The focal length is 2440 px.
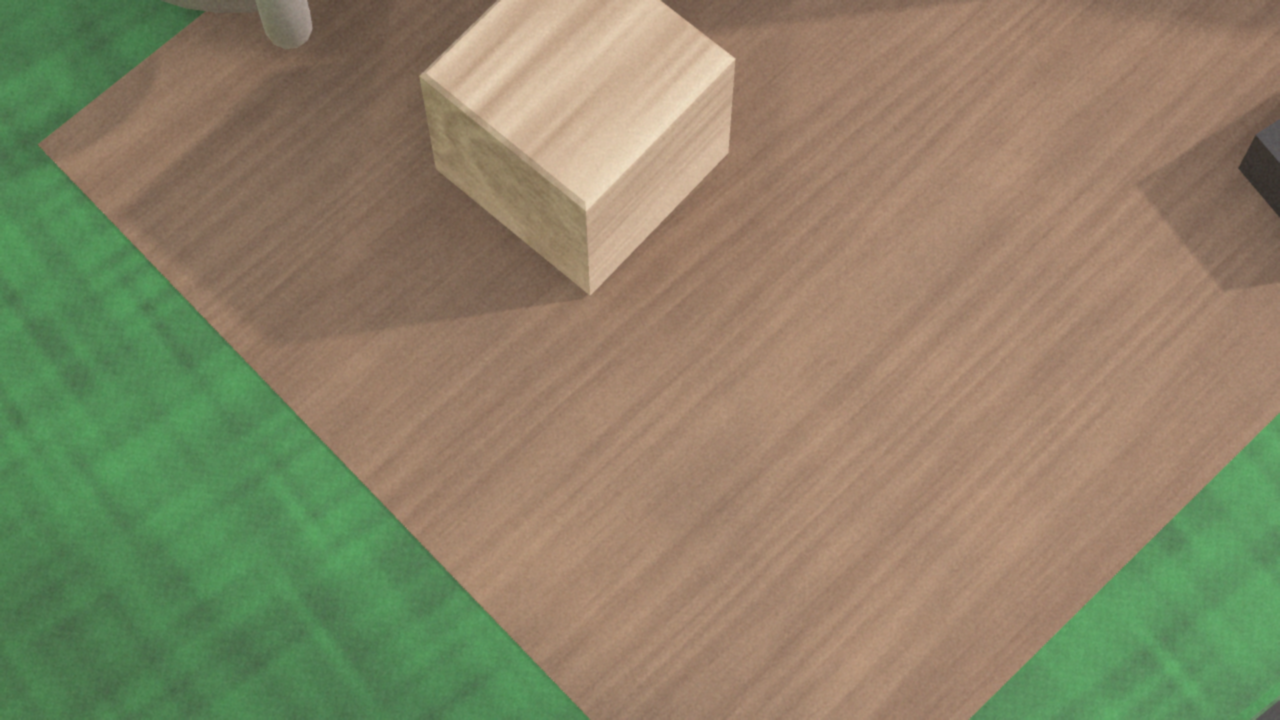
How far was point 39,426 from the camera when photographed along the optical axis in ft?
1.698

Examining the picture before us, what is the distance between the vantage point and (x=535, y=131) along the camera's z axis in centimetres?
49.1

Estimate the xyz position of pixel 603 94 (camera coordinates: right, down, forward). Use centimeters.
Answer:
(-0.7, -5.4, 49.4)

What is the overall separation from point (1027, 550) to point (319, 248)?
165 millimetres

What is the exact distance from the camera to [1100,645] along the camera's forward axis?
500 mm

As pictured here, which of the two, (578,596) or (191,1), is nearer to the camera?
(578,596)

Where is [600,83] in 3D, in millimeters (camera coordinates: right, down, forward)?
(-8, -56, 495)

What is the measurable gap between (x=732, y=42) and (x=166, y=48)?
0.418 feet

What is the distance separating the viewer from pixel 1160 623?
0.502 m

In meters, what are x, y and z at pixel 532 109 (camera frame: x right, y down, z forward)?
(-0.022, -0.051, 0.493)

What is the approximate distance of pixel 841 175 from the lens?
1.765ft

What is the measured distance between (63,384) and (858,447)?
170 mm

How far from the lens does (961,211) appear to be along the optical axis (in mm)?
535

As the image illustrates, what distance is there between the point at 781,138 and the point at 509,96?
0.075 metres

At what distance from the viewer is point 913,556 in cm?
50.6

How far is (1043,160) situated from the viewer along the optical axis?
0.539 metres

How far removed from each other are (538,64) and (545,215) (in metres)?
0.032

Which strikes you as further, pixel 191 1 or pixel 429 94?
pixel 191 1

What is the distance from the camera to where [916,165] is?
539 mm

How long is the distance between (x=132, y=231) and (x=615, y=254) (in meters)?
0.106
